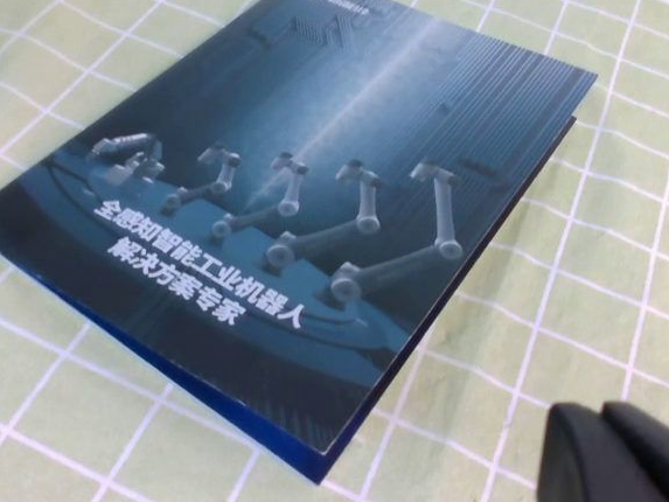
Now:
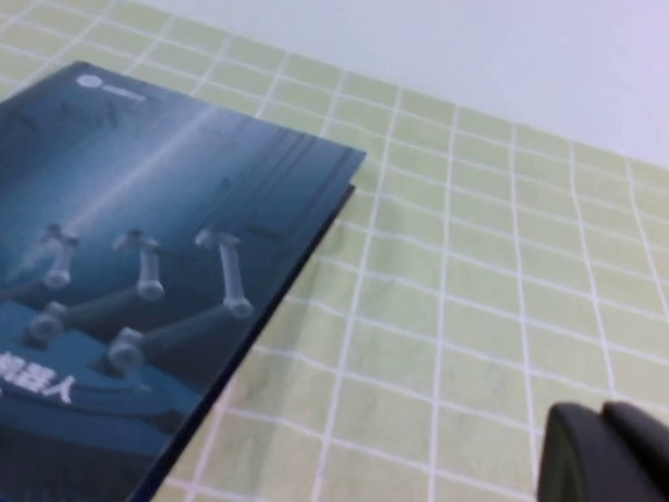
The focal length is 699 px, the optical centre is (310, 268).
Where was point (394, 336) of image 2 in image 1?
[596, 292]
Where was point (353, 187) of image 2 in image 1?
[574, 118]
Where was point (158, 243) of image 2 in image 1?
[376, 175]
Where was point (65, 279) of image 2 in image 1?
[295, 208]
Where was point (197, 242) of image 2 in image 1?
[413, 175]
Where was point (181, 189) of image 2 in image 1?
[400, 119]
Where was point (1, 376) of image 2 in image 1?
[245, 298]
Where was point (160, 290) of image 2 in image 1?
[377, 225]
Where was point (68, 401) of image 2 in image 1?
[298, 327]
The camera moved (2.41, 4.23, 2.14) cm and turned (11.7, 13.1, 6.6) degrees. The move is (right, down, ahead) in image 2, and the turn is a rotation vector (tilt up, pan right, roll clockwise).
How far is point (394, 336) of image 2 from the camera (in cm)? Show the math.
Same point in image 1: (596, 292)
Lens distortion: small
With the camera's turn undone = (596, 292) rotated by (-11.7, -13.1, -6.6) degrees = (436, 409)
Shift in y = 409 − 336 = 73 px
Pixels from centre = 409 − 268 = 141 px
Depth = (focal length × move down − pixels from centre × move ahead) ÷ shift = (699 × 4.23 − 141 × 2.14) ÷ 73 = (2956.77 − 301.74) ÷ 73 = 2655.03 ÷ 73 = 36.4 cm
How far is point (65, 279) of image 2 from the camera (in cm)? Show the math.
Same point in image 1: (295, 208)
Lens distortion: small
With the camera's turn undone = (295, 208) rotated by (-11.7, -13.1, -6.6) degrees = (132, 364)
Shift in y = 364 − 279 = 85 px
Pixels from centre = 364 − 268 = 96 px
Depth = (focal length × move down − pixels from centre × move ahead) ÷ shift = (699 × 4.23 − 96 × 2.14) ÷ 85 = (2956.77 − 205.44) ÷ 85 = 2751.33 ÷ 85 = 32.4 cm
